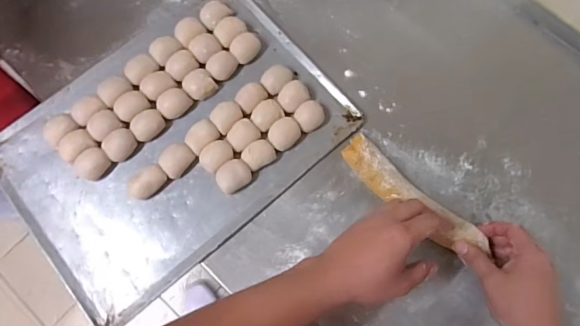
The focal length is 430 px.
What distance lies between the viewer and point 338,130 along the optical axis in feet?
2.011

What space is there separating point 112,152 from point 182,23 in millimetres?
222

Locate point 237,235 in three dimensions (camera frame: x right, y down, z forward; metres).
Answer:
(-0.071, 0.099, 0.585)

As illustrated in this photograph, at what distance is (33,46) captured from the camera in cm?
67.0

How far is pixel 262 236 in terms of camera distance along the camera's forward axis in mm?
586

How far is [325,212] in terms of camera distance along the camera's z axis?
0.587m

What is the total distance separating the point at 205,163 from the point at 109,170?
14.1 centimetres

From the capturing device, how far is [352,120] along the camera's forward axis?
0.619m

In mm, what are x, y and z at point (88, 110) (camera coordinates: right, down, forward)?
(-289, -75, 616)

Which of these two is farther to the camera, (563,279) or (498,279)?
(563,279)

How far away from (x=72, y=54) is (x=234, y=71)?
0.256 meters

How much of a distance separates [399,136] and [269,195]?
205 mm

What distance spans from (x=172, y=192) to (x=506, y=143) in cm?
56.3

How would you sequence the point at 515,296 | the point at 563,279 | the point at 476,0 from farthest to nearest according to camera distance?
1. the point at 476,0
2. the point at 563,279
3. the point at 515,296

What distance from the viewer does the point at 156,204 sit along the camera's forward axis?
0.598m

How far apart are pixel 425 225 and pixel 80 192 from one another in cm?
46.6

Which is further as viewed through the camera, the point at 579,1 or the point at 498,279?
the point at 579,1

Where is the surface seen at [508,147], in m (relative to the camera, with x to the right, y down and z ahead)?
(0.379, -0.027, 0.740)

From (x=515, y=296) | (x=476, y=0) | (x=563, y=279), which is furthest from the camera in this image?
(x=476, y=0)

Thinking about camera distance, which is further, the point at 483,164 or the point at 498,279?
the point at 483,164

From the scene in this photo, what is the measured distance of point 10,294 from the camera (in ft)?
4.610

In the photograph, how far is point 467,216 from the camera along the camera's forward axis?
0.587m

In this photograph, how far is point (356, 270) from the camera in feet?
1.411
